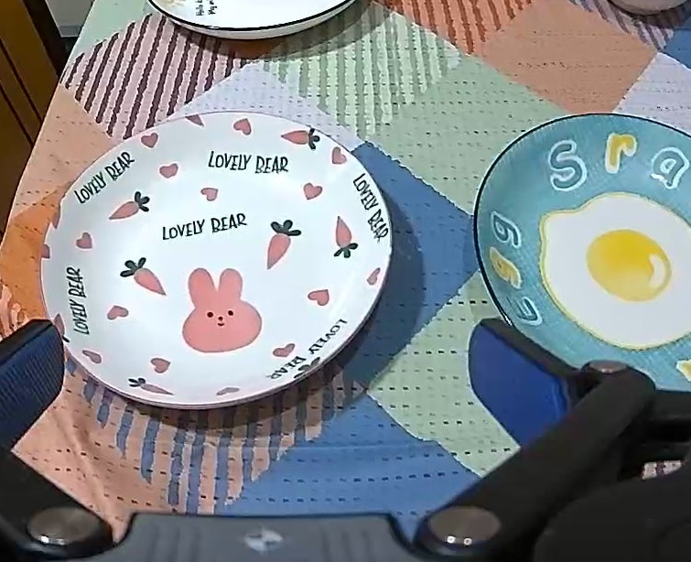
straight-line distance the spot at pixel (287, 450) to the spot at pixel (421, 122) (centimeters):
24.5
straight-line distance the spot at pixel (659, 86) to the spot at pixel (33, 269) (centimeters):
46.6
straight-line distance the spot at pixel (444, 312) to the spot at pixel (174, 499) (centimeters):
17.5
